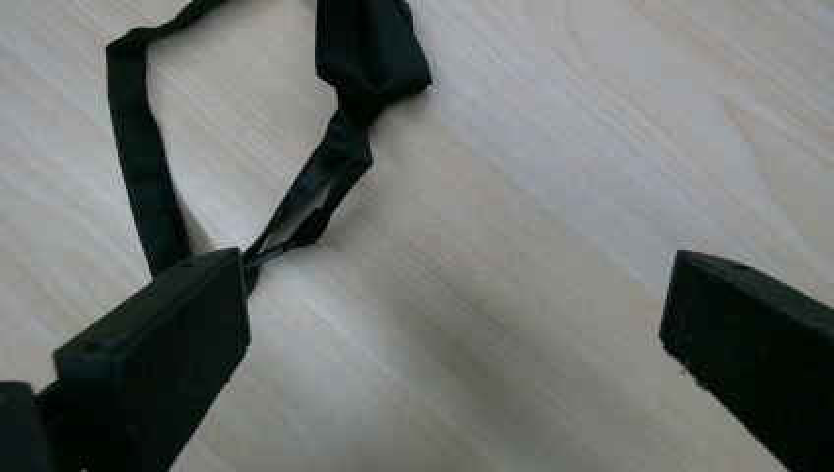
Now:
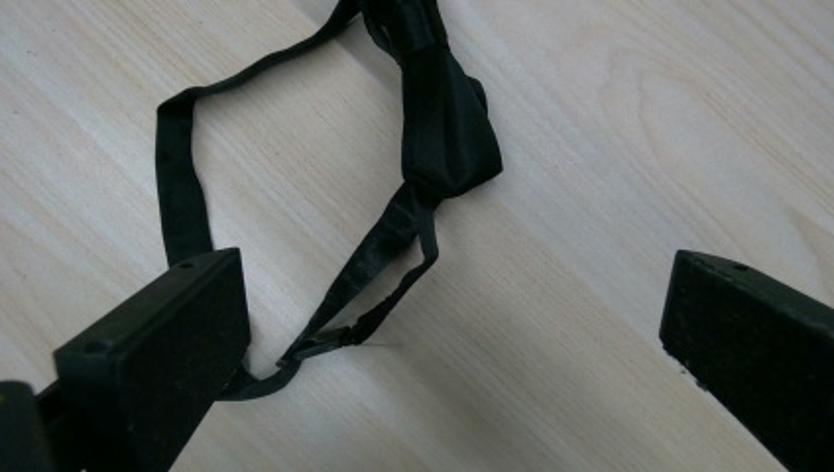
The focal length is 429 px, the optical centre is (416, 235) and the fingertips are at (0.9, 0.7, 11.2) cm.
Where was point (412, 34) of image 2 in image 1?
out of view
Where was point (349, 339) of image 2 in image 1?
[292, 243]
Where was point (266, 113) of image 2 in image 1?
[212, 51]
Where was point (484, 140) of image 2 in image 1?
[407, 49]
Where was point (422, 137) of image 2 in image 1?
[330, 35]
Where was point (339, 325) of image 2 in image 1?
[284, 237]
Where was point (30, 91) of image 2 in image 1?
out of view
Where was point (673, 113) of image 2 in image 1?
[600, 16]
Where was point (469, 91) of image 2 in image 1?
[387, 3]
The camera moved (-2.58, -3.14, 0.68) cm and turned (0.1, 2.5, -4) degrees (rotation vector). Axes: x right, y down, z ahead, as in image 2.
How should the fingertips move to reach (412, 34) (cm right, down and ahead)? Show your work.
Match in image 1: out of view, so can't triangulate
Estimated depth ≈ 13.1 cm
Right of the camera = (x - centre x) × depth / focal length = (412 - 416) × 13.1 / 429 = -0.1 cm
Down from the camera = (y - centre y) × depth / focal length = (34 - 235) × 13.1 / 429 = -6.1 cm
From the fingertips = (right, down, depth) - fingertips = (-0.1, -6.1, 13.1) - (0.9, 0.7, 11.2) = (-1.0, -6.8, 1.9) cm
Would the fingertips close on that exact spot? no
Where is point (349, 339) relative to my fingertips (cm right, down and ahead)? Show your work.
Match in image 1: (292, 243)
Lens distortion: small
Without the rotation = (292, 243) rotated by (-0.1, -2.5, 4) degrees = (271, 234)
Shift in y = 234 - 339 = -105 px
Pixels from centre = 234 - 235 = -1 px
Depth = (focal length × move down - pixels from centre × move ahead) / shift = (429 × (-3.14) - (-1) × 0.68) / (-105) = (-1347.06 - (-0.68)) / (-105) = -1346.38 / (-105) = 12.8 cm
Right of the camera = (x - centre x) × depth / focal length = (349 - 416) × 12.8 / 429 = -2.0 cm
Down from the camera = (y - centre y) × depth / focal length = (339 - 235) × 12.8 / 429 = 3.1 cm
From the fingertips = (right, down, depth) - fingertips = (-2.0, 3.1, 12.8) - (0.9, 0.7, 11.2) = (-2.9, 2.4, 1.6) cm
Would the fingertips close on that exact spot? no
